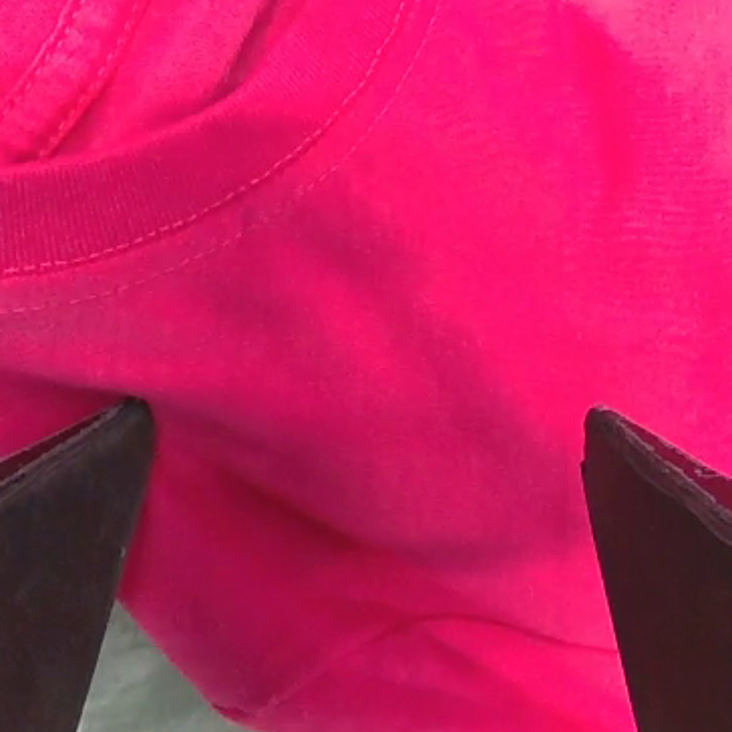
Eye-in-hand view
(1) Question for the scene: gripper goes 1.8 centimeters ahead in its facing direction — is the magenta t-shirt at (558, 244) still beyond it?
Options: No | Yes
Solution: Yes
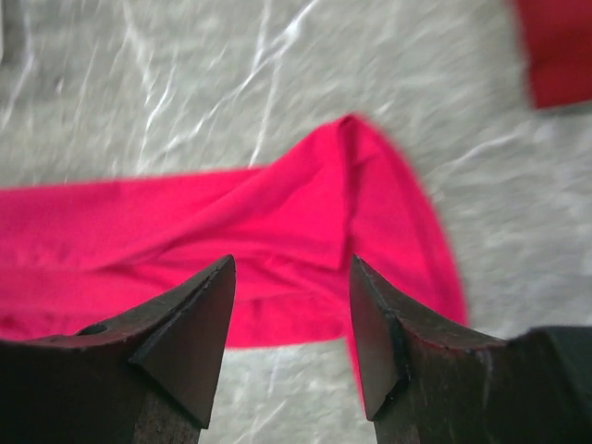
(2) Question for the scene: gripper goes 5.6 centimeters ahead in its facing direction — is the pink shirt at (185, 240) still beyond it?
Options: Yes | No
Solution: Yes
